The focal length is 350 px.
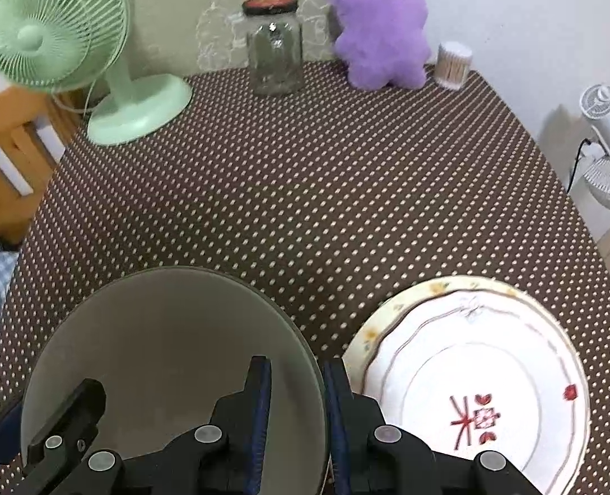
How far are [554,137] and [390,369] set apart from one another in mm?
843

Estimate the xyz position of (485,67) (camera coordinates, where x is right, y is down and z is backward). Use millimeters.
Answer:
(350, -358, -541)

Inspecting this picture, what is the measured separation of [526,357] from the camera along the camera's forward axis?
20.9 centimetres

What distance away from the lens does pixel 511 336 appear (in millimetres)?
215

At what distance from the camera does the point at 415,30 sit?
1.305 ft

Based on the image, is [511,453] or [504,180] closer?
[511,453]

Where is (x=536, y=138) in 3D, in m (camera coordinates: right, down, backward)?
(0.571, -0.284, -0.686)

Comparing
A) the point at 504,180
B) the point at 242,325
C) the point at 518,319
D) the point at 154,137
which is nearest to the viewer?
the point at 242,325

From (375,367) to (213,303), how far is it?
0.378 ft

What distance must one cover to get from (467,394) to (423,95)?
0.421 meters

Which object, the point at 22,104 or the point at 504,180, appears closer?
the point at 504,180

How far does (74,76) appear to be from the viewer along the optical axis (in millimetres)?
301

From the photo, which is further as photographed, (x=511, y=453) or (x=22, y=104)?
(x=22, y=104)

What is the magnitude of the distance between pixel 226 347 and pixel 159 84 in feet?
1.598

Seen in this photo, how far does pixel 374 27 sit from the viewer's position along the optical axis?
1.288ft

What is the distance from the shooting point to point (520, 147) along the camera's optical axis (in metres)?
0.399

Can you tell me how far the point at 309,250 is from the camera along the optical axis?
305 mm

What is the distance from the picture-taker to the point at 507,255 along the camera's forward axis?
302 mm

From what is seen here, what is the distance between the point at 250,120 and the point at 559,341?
1.354 feet

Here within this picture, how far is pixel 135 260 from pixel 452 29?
606 mm

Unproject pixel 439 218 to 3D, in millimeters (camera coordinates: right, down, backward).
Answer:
(133, -30, -325)

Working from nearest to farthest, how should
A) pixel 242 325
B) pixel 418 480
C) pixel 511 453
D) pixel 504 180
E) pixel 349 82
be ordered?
pixel 418 480, pixel 242 325, pixel 511 453, pixel 504 180, pixel 349 82

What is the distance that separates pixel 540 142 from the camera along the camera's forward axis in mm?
696
